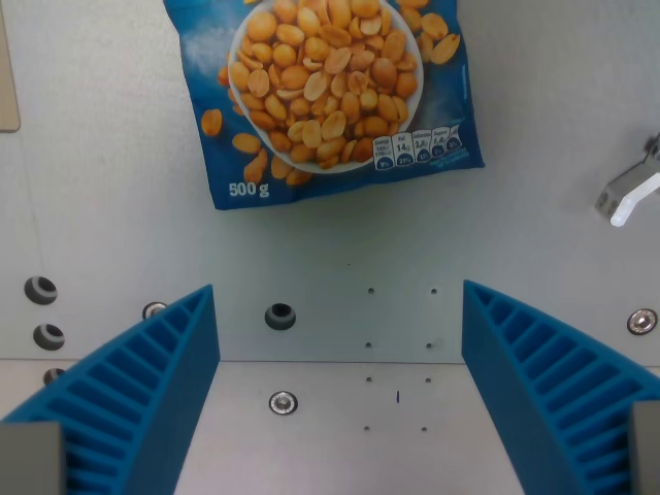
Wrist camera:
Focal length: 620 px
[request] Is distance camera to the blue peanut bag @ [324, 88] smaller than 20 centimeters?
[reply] no
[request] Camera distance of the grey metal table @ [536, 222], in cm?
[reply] The depth is 34.4 centimeters.
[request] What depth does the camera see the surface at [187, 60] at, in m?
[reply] 0.292 meters, roughly.
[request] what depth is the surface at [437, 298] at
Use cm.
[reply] Roughly 36.3 centimeters.
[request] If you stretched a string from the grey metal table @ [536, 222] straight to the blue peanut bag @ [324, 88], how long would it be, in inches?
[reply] Looks like 5.6 inches.
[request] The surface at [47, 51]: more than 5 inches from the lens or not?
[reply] yes
